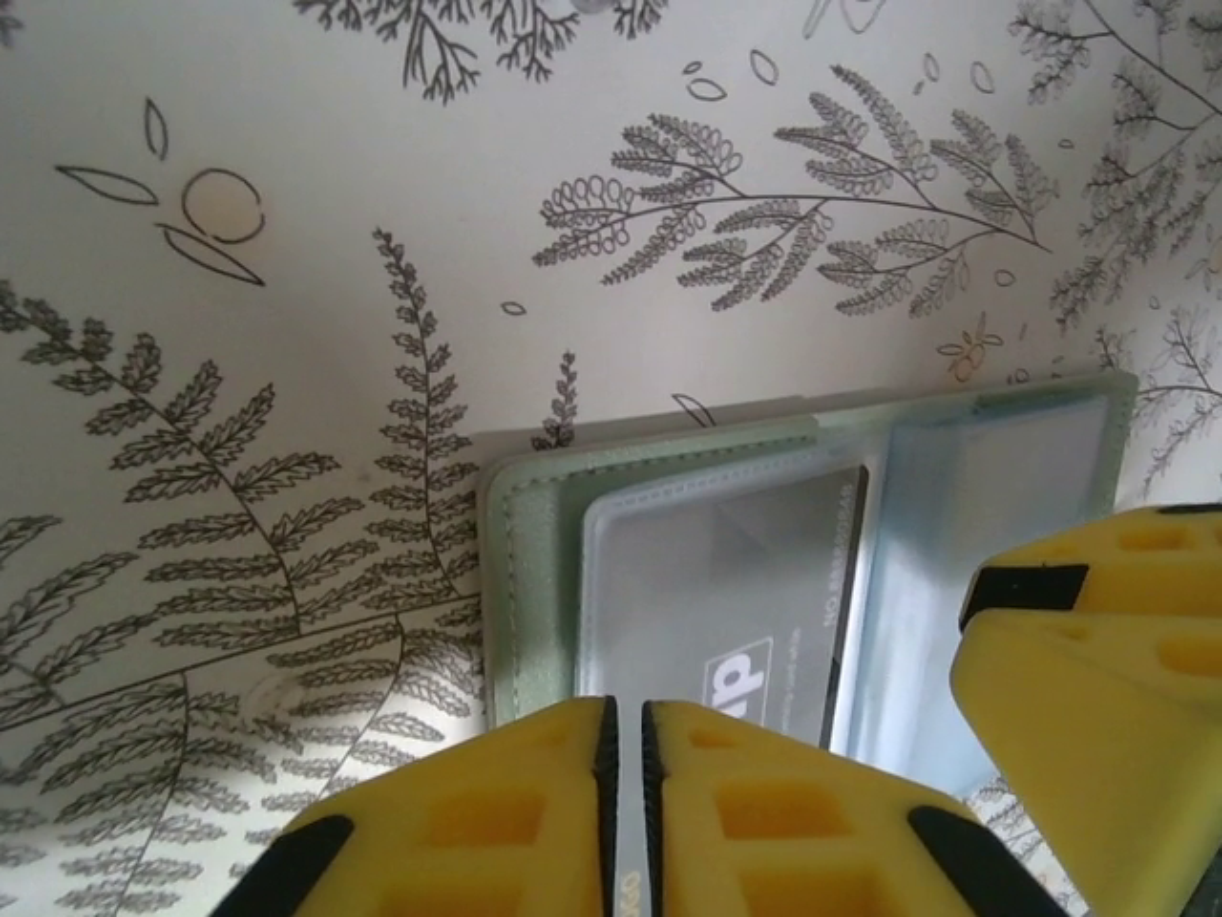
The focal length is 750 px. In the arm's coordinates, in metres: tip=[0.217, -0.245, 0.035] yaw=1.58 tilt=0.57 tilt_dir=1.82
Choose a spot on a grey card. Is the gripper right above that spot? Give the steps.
Grey card: pixel (736, 595)
Going straight down, the gripper lands at: (557, 656)
Offset right in the picture ≈ 0.033 m
Offset up in the picture ≈ 0.002 m
Picture right, in the arm's axes = (cos(yaw), sin(yaw)) = (cos(1.58), sin(1.58)) = (-0.009, 1.000)
Picture up, in the arm's axes = (-sin(yaw), cos(yaw)) = (-1.000, -0.009)
Move = offset right * picture right + offset up * picture up = 0.033 * (-0.009, 1.000) + 0.002 * (-1.000, -0.009) = (-0.002, 0.033) m
Target = tip + move = (0.217, -0.245) + (-0.002, 0.033) = (0.215, -0.212) m
Distance to move = sqrt((-0.002)^2 + 0.033^2) = 0.033 m
Lined up (within 0.02 m)? 0.033 >= 0.02, so no
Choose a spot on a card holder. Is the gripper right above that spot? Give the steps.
Card holder: pixel (531, 575)
Going straight down, the gripper lands at: (557, 656)
Offset right in the picture ≈ -0.003 m
Offset up in the picture ≈ 0.015 m
Picture right, in the arm's axes = (cos(yaw), sin(yaw)) = (cos(1.58), sin(1.58)) = (-0.009, 1.000)
Picture up, in the arm's axes = (-sin(yaw), cos(yaw)) = (-1.000, -0.009)
Move = offset right * picture right + offset up * picture up = -0.003 * (-0.009, 1.000) + 0.015 * (-1.000, -0.009) = (-0.015, -0.003) m
Target = tip + move = (0.217, -0.245) + (-0.015, -0.003) = (0.202, -0.248) m
Distance to move = sqrt((-0.015)^2 + (-0.003)^2) = 0.015 m
Lined up (within 0.02 m)? 0.015 < 0.02, so yes
